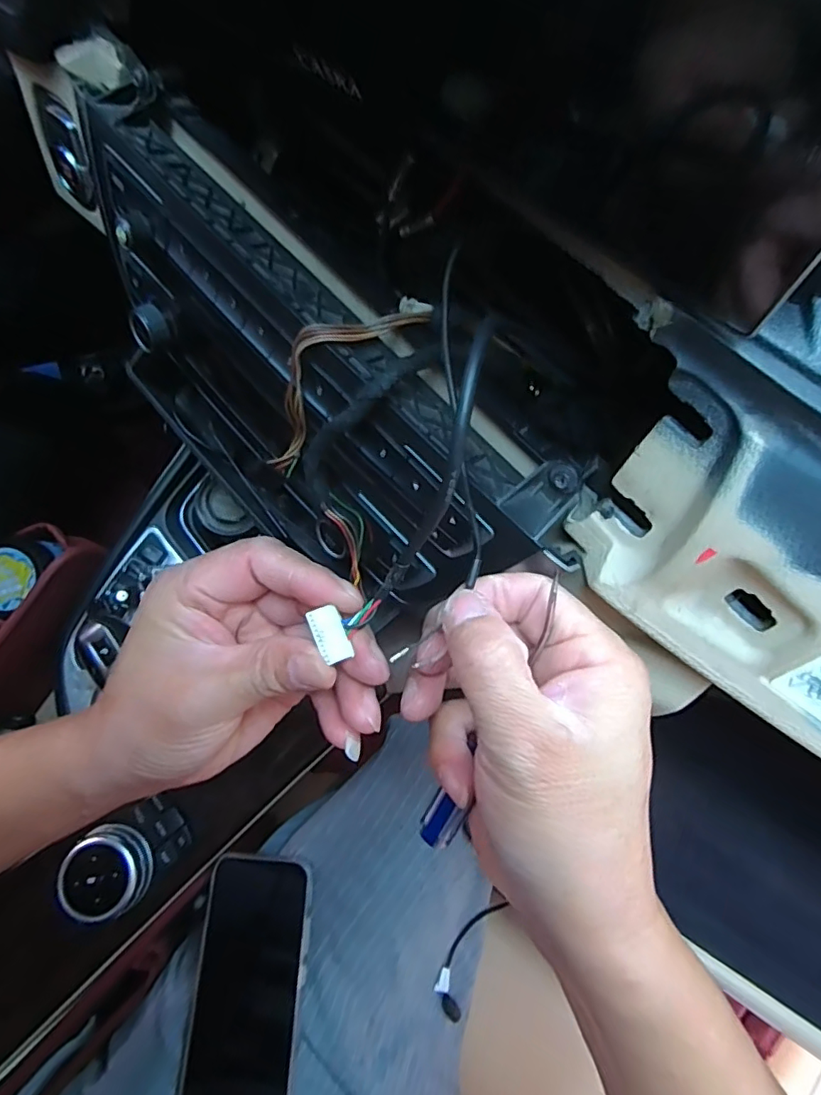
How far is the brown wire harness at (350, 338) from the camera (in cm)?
25.4
